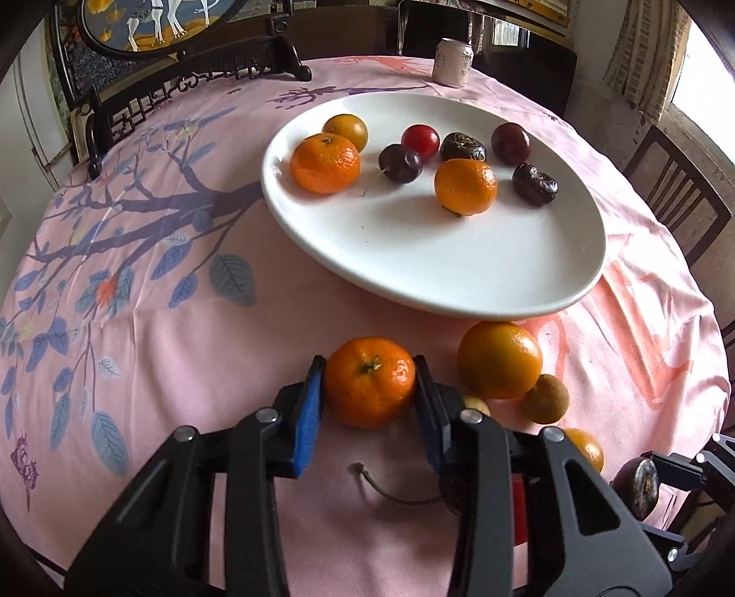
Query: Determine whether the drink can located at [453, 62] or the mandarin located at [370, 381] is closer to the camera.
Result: the mandarin
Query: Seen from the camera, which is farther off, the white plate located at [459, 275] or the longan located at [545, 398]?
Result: the white plate
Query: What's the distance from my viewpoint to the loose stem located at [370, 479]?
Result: 9.9 cm
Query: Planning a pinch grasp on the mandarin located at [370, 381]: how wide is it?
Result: 3.4 cm
